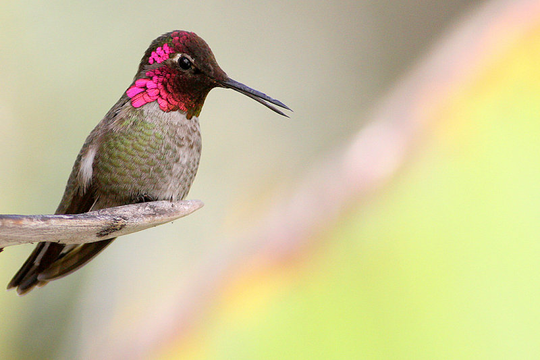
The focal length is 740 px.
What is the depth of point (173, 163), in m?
0.19
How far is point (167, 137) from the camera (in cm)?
18.7
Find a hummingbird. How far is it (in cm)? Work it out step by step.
Pixel: (139, 148)
Endpoints: (21, 294), (212, 53)
Span in pixels = √((212 − 21)² + (294 − 53)²) = 308 px
Actual span ≈ 7.8 cm
Distance = focal length × actual span ÷ span in pixels = 740 × 7.8 ÷ 308 = 18.7 cm
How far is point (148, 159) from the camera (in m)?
0.18
